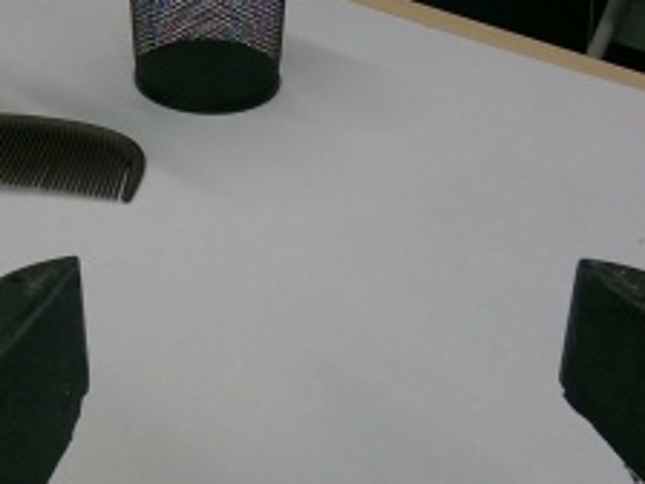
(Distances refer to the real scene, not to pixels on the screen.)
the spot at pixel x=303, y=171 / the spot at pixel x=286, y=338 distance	0.10 m
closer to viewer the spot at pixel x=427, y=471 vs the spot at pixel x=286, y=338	The spot at pixel x=427, y=471
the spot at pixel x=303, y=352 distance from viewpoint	0.21 m
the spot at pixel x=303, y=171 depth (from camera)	0.30 m
